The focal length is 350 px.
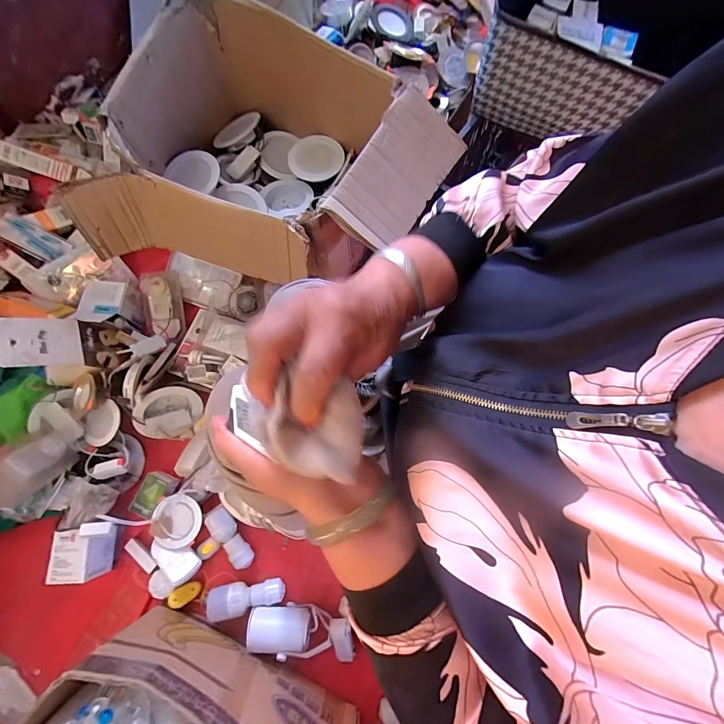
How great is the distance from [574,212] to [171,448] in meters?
0.906

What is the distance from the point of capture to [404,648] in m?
0.225

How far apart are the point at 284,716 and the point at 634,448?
699mm

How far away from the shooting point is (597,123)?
61.8 centimetres

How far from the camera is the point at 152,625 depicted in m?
0.599

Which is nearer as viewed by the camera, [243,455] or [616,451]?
[616,451]

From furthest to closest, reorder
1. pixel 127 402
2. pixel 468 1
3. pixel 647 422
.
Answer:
pixel 468 1, pixel 127 402, pixel 647 422

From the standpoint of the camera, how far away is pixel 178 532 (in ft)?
2.337

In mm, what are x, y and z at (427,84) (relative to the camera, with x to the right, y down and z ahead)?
(140, -598, 749)

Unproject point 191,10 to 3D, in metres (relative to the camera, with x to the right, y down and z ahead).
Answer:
(-0.341, -0.703, 0.694)

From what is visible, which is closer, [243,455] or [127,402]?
[243,455]

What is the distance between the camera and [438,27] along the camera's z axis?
788mm

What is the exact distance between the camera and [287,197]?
2.900ft

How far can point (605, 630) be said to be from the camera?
143mm

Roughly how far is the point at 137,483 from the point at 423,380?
790mm

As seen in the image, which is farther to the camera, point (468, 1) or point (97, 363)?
point (468, 1)

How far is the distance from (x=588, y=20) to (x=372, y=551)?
3.306ft

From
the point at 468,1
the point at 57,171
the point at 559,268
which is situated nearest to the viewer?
the point at 559,268

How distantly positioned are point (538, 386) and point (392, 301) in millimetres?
103

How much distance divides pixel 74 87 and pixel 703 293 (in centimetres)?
162.4

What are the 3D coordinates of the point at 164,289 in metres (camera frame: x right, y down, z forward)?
(-0.483, -0.177, 0.850)

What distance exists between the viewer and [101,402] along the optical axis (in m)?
0.772

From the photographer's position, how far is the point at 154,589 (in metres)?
0.699
